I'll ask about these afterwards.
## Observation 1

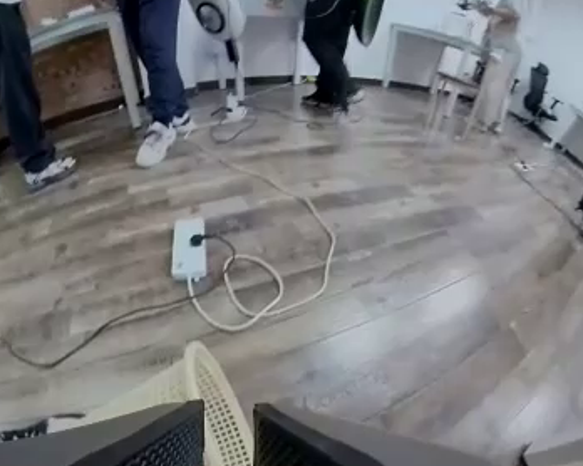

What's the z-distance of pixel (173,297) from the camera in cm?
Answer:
Pixel (173,297) sits about 58.6 centimeters away.
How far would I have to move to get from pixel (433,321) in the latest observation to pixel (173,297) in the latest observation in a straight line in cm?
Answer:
They're about 69.5 centimeters apart.
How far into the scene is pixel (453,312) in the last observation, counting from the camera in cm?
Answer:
About 66.4 centimeters from the camera.
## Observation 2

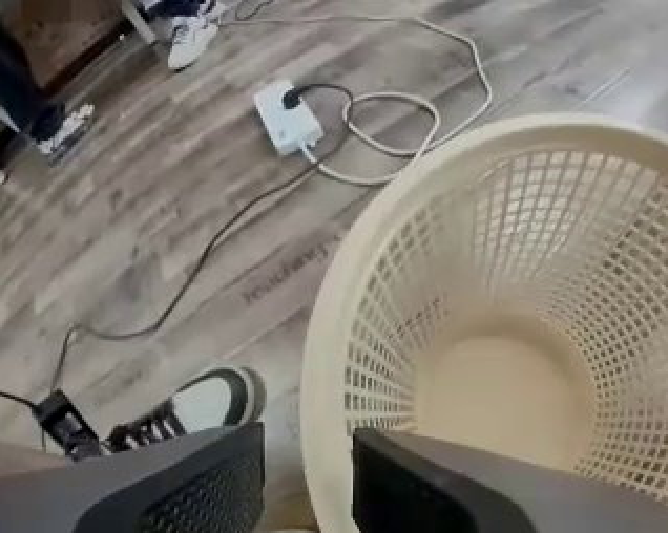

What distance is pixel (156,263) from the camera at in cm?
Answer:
56.2 centimeters, roughly.
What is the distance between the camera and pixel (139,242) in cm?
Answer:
Estimated at 60.1 centimeters.
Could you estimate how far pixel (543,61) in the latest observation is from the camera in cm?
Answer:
The camera is 52.6 centimeters from pixel (543,61) in the latest observation.
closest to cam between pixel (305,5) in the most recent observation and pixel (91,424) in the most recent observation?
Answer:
Pixel (91,424) in the most recent observation is the nearer one.
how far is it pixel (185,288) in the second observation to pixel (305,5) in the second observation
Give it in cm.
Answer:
The distance is about 101.1 centimeters.
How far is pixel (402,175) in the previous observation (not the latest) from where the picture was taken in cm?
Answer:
Its depth is about 118.9 centimeters.
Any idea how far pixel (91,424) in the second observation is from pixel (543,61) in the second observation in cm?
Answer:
I'd say 113.1 centimeters.
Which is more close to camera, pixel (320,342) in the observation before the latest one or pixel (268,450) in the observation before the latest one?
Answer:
Pixel (268,450) in the observation before the latest one, it seems.
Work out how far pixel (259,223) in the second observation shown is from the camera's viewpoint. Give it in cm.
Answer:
That's 52.9 centimeters.
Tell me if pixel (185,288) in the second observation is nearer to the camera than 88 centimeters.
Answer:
Yes.
